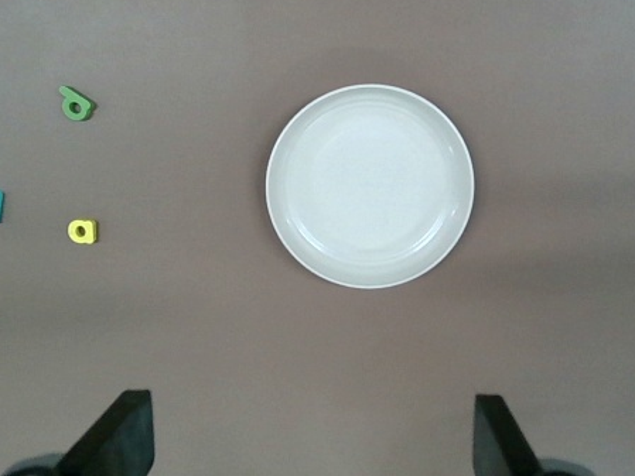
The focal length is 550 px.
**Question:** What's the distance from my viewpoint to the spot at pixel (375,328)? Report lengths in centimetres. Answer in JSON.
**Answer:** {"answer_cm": 58.4}

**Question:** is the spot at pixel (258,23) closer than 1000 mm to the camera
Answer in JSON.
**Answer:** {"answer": true}

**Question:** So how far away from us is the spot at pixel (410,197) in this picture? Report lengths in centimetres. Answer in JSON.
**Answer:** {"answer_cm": 53.8}

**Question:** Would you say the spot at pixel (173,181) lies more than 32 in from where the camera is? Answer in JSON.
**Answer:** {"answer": false}

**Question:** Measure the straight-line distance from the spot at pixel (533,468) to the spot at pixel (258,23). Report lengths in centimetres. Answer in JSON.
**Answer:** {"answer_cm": 47.4}

